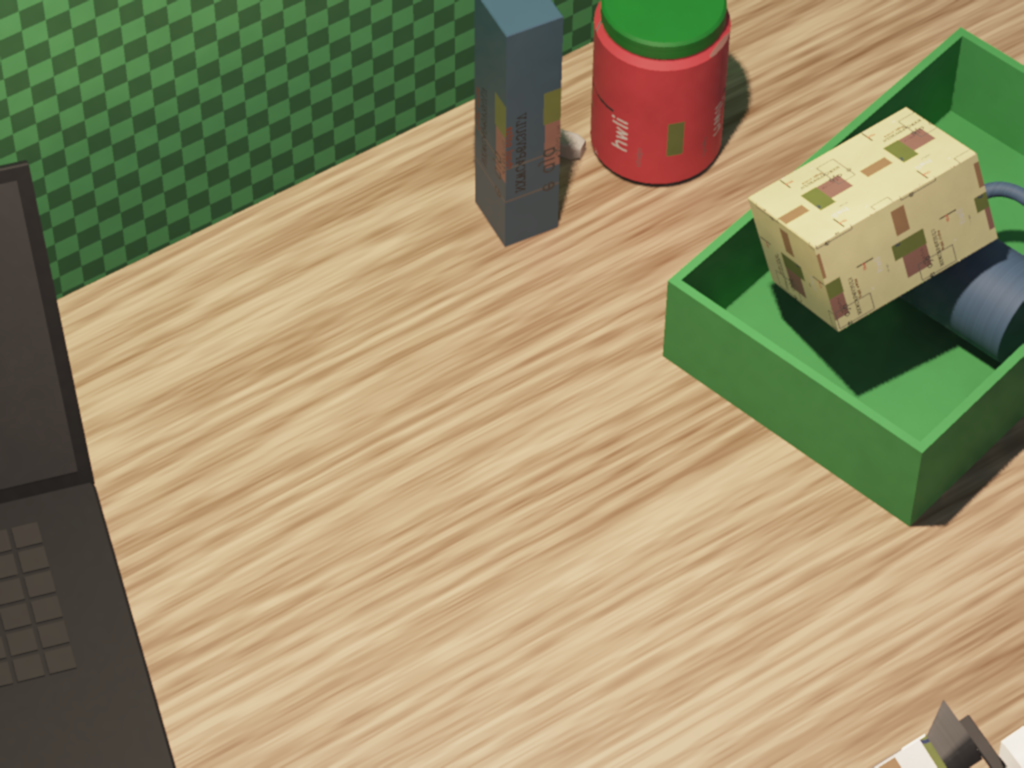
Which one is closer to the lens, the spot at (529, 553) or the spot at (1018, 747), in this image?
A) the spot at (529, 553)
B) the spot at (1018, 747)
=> B
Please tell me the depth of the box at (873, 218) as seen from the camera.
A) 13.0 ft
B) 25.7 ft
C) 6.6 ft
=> C
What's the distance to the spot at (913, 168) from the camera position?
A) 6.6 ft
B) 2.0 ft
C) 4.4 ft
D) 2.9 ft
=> A
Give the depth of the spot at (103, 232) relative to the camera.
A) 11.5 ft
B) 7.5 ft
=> B
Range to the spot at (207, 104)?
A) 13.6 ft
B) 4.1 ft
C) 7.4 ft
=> C
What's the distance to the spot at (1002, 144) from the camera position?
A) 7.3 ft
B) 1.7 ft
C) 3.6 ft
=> A
